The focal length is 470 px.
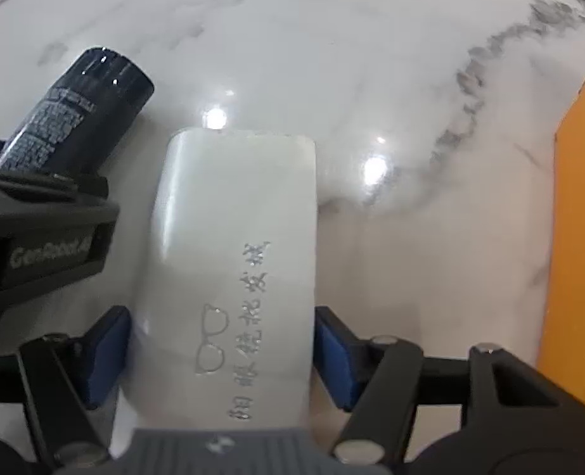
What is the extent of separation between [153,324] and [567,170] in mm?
200

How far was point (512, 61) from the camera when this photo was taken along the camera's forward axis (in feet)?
0.853

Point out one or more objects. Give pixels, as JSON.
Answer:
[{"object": "white glasses case", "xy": [238, 247]}]

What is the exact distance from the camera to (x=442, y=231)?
7.66 inches

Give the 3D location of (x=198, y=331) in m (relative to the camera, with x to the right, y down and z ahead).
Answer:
(-0.026, 0.027, 0.131)

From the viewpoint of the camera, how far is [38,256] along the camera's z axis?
0.081 meters

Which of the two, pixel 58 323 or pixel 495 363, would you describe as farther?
pixel 58 323

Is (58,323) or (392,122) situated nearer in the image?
(58,323)

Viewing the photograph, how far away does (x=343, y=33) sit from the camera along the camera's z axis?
24.8 cm

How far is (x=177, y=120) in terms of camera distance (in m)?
0.204

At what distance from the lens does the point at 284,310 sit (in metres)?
0.137

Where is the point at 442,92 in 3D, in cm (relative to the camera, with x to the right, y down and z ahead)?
(8.1, -7.5, 23.5)

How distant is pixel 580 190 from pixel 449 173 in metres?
0.064

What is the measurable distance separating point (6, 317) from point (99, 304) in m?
0.037

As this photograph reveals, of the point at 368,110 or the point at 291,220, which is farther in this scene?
the point at 368,110

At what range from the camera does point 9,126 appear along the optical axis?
0.191 m

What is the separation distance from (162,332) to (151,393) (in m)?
0.018

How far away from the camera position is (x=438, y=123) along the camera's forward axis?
0.733ft
